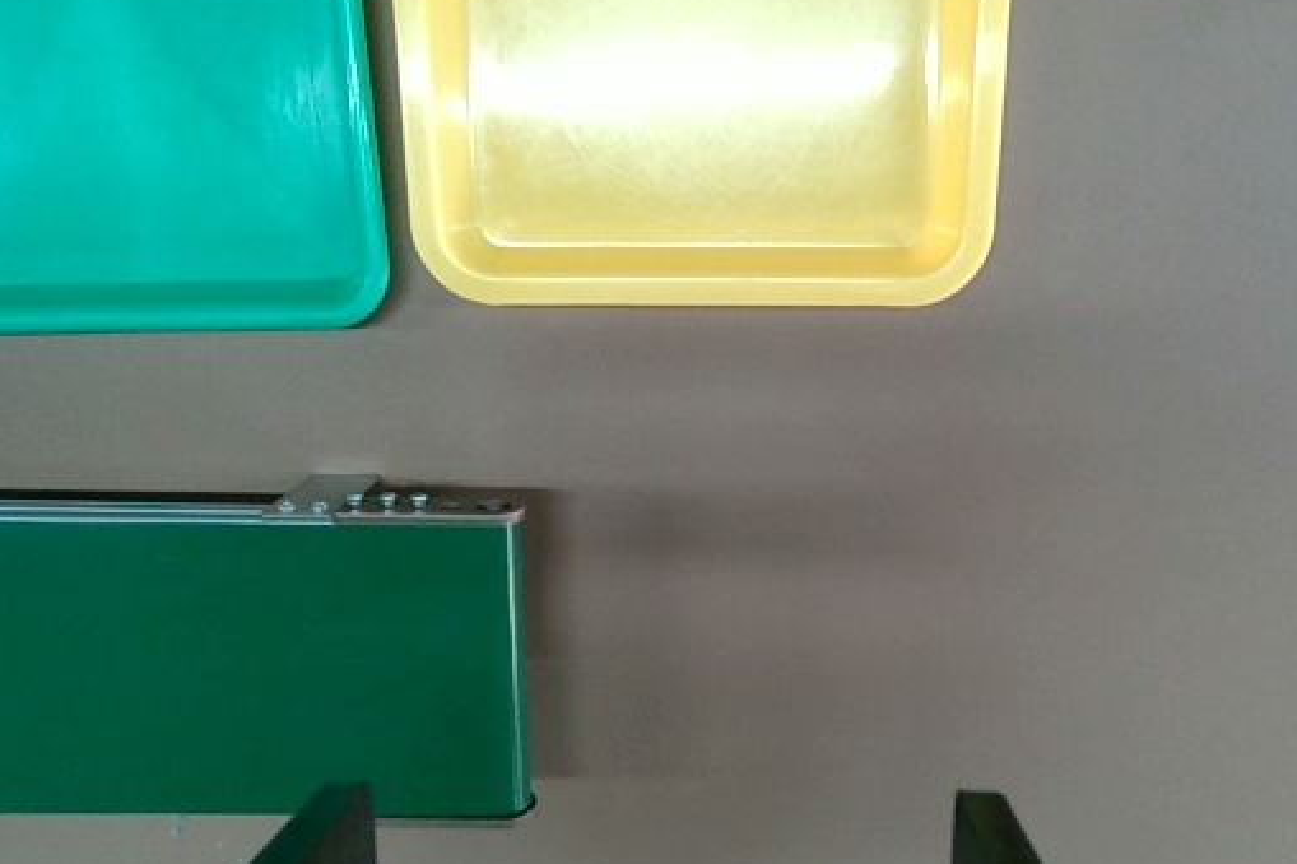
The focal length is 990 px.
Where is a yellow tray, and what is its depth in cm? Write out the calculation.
Location: (699, 67)
Edges: (401, 72), (1002, 72)
Size in pixels = 1002 - 401 = 601 px
True size ≈ 26.4 cm
Depth = focal length * true size / size in pixels = 990 * 26.4 / 601 = 43.5 cm
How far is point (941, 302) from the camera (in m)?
0.483
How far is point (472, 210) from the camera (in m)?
0.468
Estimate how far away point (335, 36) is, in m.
0.448
